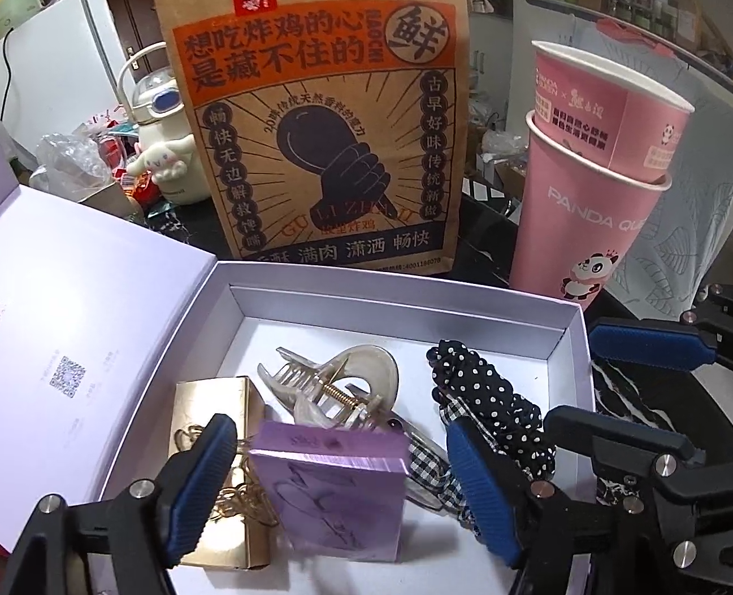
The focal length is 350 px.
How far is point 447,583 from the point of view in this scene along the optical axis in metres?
0.126

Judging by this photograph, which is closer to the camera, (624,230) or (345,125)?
(624,230)

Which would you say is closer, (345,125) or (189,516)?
(189,516)

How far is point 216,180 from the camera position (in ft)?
0.559

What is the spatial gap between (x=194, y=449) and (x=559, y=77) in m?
0.194

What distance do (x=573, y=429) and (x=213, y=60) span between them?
0.211 meters

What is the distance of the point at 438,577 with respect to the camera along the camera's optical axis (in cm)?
12.9

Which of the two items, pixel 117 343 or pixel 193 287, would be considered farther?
pixel 193 287

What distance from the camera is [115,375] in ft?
0.468

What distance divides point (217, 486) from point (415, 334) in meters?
0.155

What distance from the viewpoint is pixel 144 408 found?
14.5 centimetres

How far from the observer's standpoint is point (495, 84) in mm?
1621

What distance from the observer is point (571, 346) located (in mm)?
167

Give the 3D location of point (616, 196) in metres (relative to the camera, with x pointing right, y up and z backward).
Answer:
(0.114, 0.048, -0.123)

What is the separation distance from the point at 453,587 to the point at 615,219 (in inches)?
7.75

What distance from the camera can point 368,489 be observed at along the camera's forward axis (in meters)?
0.097

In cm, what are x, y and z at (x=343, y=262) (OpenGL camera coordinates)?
(-1.5, 2.4, -23.3)

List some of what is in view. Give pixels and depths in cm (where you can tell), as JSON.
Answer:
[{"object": "gold chain", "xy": [239, 498]}, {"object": "brown paper bag", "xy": [324, 114], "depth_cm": 16.2}, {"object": "open lilac gift box", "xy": [572, 340], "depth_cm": 16.7}, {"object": "gold card box", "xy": [216, 402], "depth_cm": 15.9}, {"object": "white bottle", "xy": [160, 137], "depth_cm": 28.0}, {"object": "small purple box", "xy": [335, 487], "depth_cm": 9.8}]
